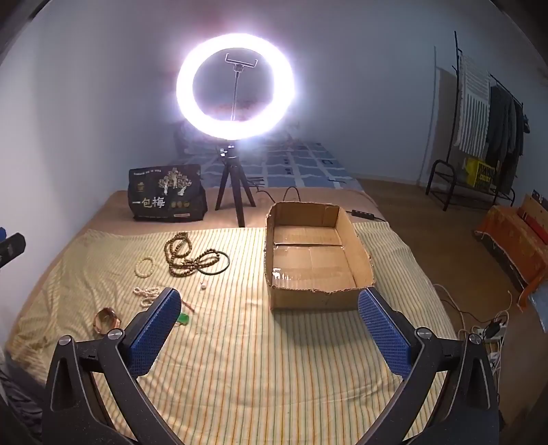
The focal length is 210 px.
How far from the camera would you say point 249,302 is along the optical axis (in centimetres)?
33.0

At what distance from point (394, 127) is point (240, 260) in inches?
73.60

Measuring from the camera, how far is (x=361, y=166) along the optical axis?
1735 mm

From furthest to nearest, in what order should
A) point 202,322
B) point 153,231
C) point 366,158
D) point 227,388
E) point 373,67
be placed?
point 366,158 > point 373,67 > point 153,231 > point 202,322 > point 227,388

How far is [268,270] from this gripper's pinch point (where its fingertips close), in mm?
215

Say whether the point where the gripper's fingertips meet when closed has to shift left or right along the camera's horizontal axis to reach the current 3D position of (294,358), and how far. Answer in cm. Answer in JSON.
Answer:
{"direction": "right", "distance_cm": 3.3}

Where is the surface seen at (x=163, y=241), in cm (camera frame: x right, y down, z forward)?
(-25.5, 3.3, 46.1)

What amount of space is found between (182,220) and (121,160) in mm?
495

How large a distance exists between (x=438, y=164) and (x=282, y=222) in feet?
6.428

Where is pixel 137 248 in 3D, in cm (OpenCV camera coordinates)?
(-31.8, 5.2, 43.4)

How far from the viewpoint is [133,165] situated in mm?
785

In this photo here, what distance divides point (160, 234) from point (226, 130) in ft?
0.983

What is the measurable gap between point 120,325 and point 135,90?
965 millimetres

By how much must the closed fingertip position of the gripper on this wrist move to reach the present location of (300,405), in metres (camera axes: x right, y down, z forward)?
(0.037, 0.184, 0.060)

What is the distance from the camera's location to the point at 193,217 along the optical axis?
539 mm

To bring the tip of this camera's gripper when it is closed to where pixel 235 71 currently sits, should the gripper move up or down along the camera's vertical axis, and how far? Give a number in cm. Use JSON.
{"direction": "up", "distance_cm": 37.4}

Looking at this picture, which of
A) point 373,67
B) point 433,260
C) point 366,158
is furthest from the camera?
point 366,158

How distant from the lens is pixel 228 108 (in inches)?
16.40

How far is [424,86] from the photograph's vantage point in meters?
1.212

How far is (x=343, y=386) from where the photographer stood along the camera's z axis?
206mm

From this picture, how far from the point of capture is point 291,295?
11.02 inches

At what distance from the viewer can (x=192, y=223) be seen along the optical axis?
536 millimetres

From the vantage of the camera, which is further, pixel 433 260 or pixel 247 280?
pixel 433 260

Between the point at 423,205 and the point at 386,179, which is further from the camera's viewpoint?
the point at 386,179

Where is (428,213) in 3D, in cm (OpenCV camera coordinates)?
(122.8, -10.9, 128.3)

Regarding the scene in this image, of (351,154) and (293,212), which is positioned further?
(351,154)

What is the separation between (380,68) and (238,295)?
6.412ft
